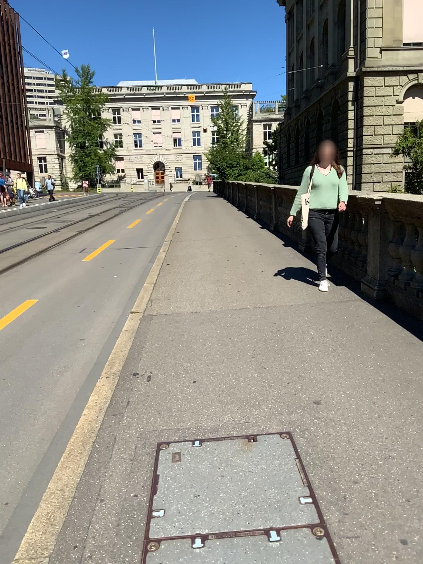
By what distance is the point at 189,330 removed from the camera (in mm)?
4391

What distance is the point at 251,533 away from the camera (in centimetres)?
184

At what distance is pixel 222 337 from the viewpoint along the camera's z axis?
164 inches

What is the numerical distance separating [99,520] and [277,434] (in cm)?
101

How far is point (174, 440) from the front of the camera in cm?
254

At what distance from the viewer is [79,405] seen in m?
3.09

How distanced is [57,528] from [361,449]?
146 cm

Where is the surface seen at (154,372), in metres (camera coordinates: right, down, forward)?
(-0.43, 0.68, 3.49)

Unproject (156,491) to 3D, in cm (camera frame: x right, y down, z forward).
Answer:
(-26, 96, 214)

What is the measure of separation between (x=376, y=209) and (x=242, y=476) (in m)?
3.40

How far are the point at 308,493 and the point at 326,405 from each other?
82cm

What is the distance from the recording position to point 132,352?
154 inches

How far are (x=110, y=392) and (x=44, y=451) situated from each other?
25.7 inches

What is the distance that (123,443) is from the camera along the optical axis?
8.41 feet

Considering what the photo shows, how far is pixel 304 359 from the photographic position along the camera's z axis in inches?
140

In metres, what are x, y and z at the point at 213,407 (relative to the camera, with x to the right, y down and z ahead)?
(0.01, 0.78, 2.88)

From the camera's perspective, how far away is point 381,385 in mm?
3041

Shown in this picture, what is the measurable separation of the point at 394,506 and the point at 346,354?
171 centimetres
